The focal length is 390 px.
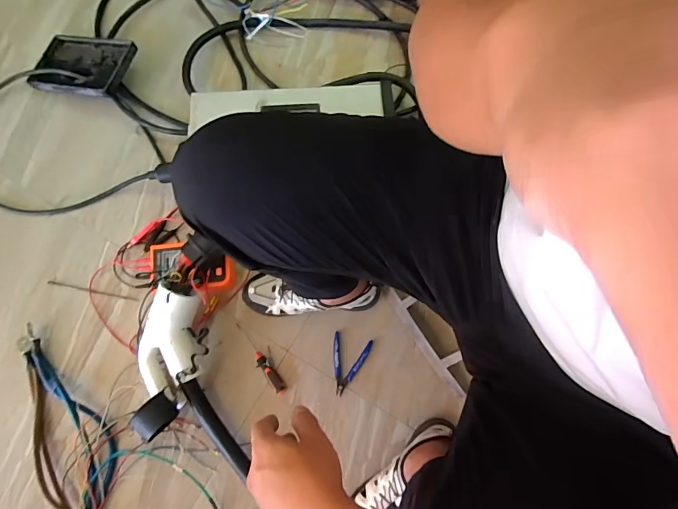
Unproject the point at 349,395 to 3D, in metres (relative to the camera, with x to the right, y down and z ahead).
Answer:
(0.020, 0.284, 0.791)

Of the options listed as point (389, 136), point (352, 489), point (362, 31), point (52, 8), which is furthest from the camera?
point (52, 8)

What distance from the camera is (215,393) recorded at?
0.793 metres

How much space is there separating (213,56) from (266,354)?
0.768 metres

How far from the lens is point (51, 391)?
75.8 cm

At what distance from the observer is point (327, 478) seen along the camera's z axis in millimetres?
302

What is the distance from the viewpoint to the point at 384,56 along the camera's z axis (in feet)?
3.422

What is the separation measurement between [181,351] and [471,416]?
0.523 m

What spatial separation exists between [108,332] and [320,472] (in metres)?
0.699

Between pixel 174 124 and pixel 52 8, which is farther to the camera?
pixel 52 8

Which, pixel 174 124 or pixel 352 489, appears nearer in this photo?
pixel 352 489

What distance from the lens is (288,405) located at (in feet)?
2.538

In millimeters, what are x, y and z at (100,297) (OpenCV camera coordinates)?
(-514, 93, 846)

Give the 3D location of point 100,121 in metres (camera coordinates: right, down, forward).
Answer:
(-0.590, -0.331, 0.971)

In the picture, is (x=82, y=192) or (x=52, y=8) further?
(x=52, y=8)

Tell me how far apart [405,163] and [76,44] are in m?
1.066

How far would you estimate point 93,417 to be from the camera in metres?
0.756

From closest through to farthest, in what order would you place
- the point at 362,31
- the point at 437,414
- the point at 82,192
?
the point at 437,414 → the point at 82,192 → the point at 362,31

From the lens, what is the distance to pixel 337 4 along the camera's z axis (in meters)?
1.067

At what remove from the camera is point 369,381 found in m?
0.805

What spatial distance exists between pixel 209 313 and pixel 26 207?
1.824ft

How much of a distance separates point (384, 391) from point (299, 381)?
177 mm

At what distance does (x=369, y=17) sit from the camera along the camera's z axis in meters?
1.059
